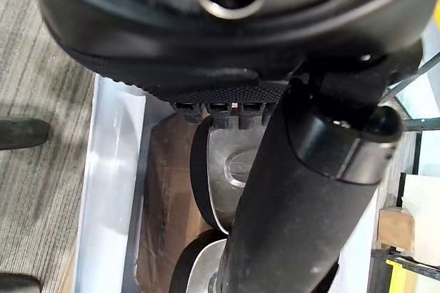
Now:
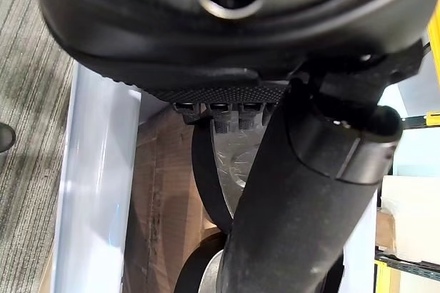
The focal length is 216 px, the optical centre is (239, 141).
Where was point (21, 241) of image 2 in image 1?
[53, 223]
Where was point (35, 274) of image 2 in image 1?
[64, 251]
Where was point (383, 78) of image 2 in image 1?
on the gripper
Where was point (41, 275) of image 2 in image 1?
[70, 252]
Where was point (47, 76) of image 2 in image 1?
[76, 77]
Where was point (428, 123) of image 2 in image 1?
out of view
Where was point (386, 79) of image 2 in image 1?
on the gripper
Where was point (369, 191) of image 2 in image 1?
on the gripper
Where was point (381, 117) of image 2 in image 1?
on the gripper
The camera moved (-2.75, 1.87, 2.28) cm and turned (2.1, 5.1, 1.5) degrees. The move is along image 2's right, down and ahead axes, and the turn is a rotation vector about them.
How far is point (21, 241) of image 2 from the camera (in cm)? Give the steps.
Same point in image 1: (53, 223)
Lens distortion: small
Corrected for the turn = (53, 223) rotated by (-2.1, -5.1, -1.5) degrees = (16, 246)
Disparity in x = 16 - 21 = -5 px, too small to triangulate
Depth by eye ~ 51.1 cm
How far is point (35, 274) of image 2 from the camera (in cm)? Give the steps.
Same point in image 1: (64, 251)
Lens distortion: small
Corrected for the turn = (64, 251) rotated by (-2.1, -5.1, -1.5) degrees = (29, 276)
Disparity in x = 29 - 35 = -6 px, too small to triangulate
Depth by eye ~ 51.8 cm
